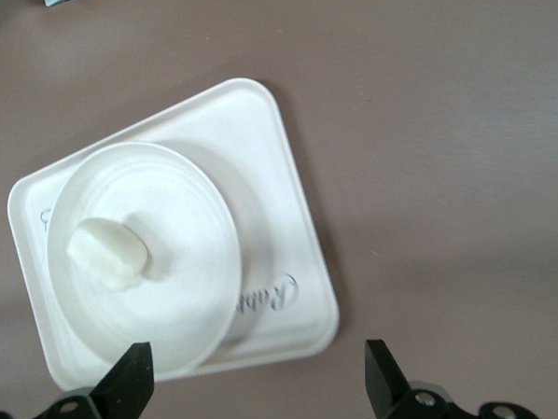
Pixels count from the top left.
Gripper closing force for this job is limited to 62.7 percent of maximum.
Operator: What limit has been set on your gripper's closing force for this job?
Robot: The closing force is limited to 62.7 percent of maximum.
Operator: Compute the depth of the surface at <353, 232> in camera coordinates. No need to be exact.
Robot: 265 millimetres
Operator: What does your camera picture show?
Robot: It shows a rounded white item on a round white plate, which rests on a white rectangular tray on a brownish surface.
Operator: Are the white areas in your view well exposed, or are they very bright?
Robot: They are very bright, with much of the surface detail washed out.
Operator: Quick check: how far is the bun at <107, 253> from the plate at <170, 300>? No need to be exact.
Robot: 67 millimetres
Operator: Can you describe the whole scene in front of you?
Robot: A white tray with rounded corners and some dark lettering lies on a plain brownish surface, holding a round white plate with a smooth, pale, bun-like item on it. Two black gripper fingers reach in from the bottom edge. The right side of the surface is mostly empty, and a small bit of something pale blue shows at the top edge.
